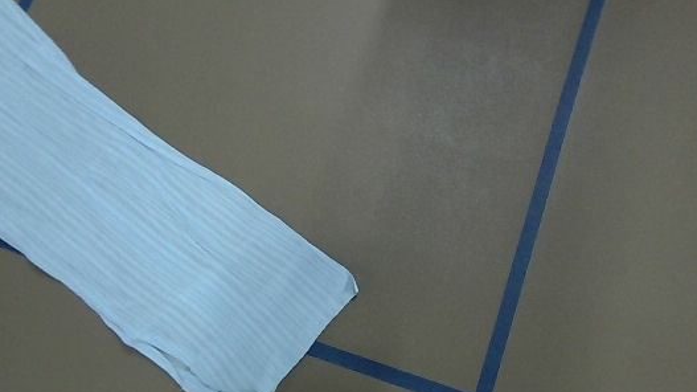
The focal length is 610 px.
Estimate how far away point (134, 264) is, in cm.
40.5
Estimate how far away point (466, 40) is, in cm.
43.3
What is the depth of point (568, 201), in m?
0.404
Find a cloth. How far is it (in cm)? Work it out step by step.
Pixel: (197, 277)
Edges: (17, 250), (130, 116)
Size in pixels = sqrt((130 - 17)^2 + (250 - 116)^2) = 175 px
Actual size: about 11.8 cm
Distance from the camera = focal length * actual size / size in pixels = 610 * 11.8 / 175 = 41.1 cm
